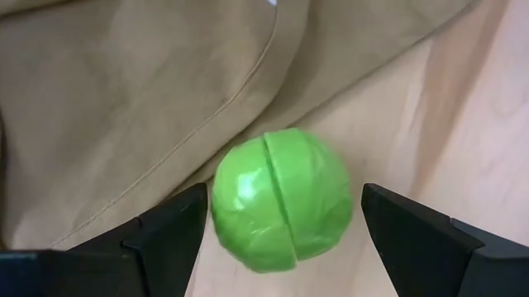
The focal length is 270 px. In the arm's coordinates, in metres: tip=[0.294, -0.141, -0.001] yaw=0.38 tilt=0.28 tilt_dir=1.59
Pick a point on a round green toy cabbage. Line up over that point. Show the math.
Round green toy cabbage: at (282, 198)
Where the gripper would land: (290, 197)
Offset right in the picture ≈ -0.008 m
Offset up in the picture ≈ 0.005 m
Picture right, in the arm's axes = (cos(yaw), sin(yaw)) = (cos(0.38), sin(0.38)) = (0.929, 0.371)
Picture up, in the arm's axes = (-sin(yaw), cos(yaw)) = (-0.371, 0.929)
Move = offset right × picture right + offset up × picture up = -0.008 × (0.929, 0.371) + 0.005 × (-0.371, 0.929) = (-0.009, 0.002) m
Goal = tip + move = (0.294, -0.141) + (-0.009, 0.002) = (0.285, -0.139) m
Distance to move = √((-0.009)² + 0.002²) = 0.009 m
Lined up to begin with (within 0.02 m)? 0.009 < 0.02, so yes
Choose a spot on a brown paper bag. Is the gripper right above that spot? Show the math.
Brown paper bag: at (124, 91)
Where the gripper would land: (290, 197)
Offset right in the picture ≈ -0.067 m
Offset up in the picture ≈ 0.044 m
Picture right, in the arm's axes = (cos(yaw), sin(yaw)) = (cos(0.38), sin(0.38)) = (0.929, 0.371)
Picture up, in the arm's axes = (-sin(yaw), cos(yaw)) = (-0.371, 0.929)
Move = offset right × picture right + offset up × picture up = -0.067 × (0.929, 0.371) + 0.044 × (-0.371, 0.929) = (-0.079, 0.016) m
Goal = tip + move = (0.294, -0.141) + (-0.079, 0.016) = (0.215, -0.125) m
Distance to move = √((-0.079)² + 0.016²) = 0.081 m
Lined up (within 0.02 m)? 0.081 ≥ 0.02, so no
